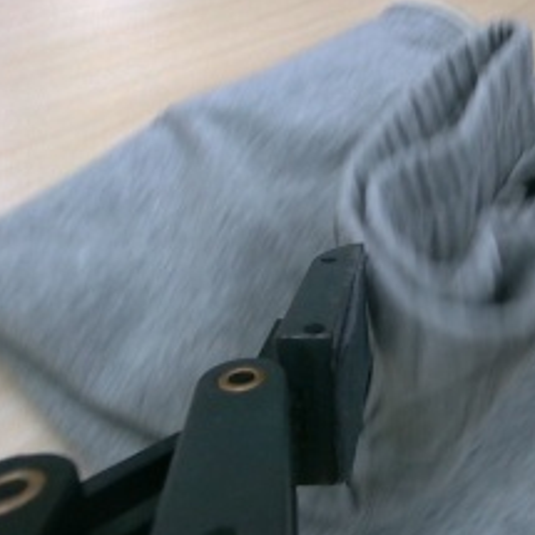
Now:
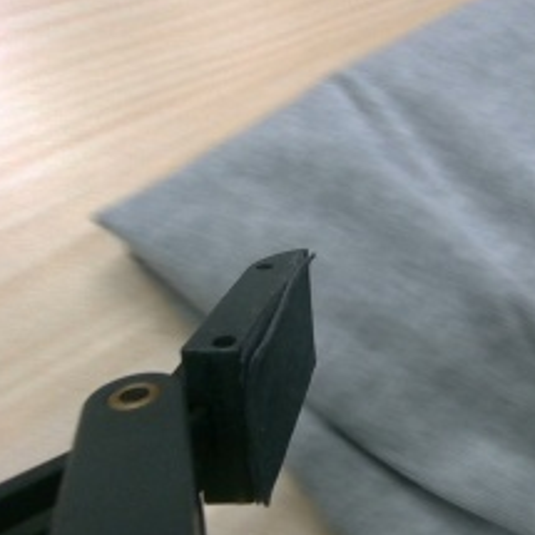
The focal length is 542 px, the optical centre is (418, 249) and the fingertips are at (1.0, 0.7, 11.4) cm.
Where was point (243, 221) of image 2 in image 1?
[71, 258]
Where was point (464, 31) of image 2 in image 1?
[302, 74]
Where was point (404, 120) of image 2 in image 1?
[240, 160]
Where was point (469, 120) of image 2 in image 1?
[306, 156]
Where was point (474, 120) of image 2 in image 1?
[311, 156]
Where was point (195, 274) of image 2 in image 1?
[21, 316]
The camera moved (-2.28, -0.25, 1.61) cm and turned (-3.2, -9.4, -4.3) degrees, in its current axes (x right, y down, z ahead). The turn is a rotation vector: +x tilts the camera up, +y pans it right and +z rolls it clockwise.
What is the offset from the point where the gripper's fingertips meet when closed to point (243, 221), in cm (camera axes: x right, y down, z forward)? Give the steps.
Same point in image 1: (71, 258)
Lens distortion: small
Without the rotation = (71, 258) rotated by (3.2, 9.4, 4.3) degrees = (186, 207)
Parallax in x = 186 - 243 = -57 px
Pixels from centre = 186 - 418 = -232 px
Depth = (focal length * move right - pixels from centre * move ahead) / parallax = (542 * (-2.28) - (-232) * 1.61) / (-57) = (-1235.76 - (-373.52)) / (-57) = -862.24 / (-57) = 15.1 cm
Right of the camera = (x - centre x) * depth / focal length = (243 - 418) * 15.1 / 542 = -4.9 cm
Down from the camera = (y - centre y) * depth / focal length = (221 - 249) * 15.1 / 542 = -0.8 cm
From the fingertips = (right, down, depth) - fingertips = (-4.9, -0.8, 15.1) - (1.0, 0.7, 11.4) = (-5.9, -1.5, 3.7) cm
If I closed now, would that point be between the fingertips? no
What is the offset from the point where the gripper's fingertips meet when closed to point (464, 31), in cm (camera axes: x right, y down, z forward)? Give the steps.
Same point in image 1: (302, 74)
Lens distortion: small
Without the rotation = (302, 74) rotated by (3.2, 9.4, 4.3) degrees = (406, 39)
Parallax in x = 406 - 464 = -58 px
Pixels from centre = 406 - 418 = -12 px
Depth = (focal length * move right - pixels from centre * move ahead) / parallax = (542 * (-2.28) - (-12) * 1.61) / (-58) = (-1235.76 - (-19.32)) / (-58) = -1216.44 / (-58) = 21.0 cm
Right of the camera = (x - centre x) * depth / focal length = (464 - 418) * 21.0 / 542 = 1.8 cm
Down from the camera = (y - centre y) * depth / focal length = (31 - 249) * 21.0 / 542 = -8.4 cm
From the fingertips = (right, down, depth) - fingertips = (1.8, -8.4, 21.0) - (1.0, 0.7, 11.4) = (0.8, -9.1, 9.6) cm
If I closed now, would that point be between the fingertips? no
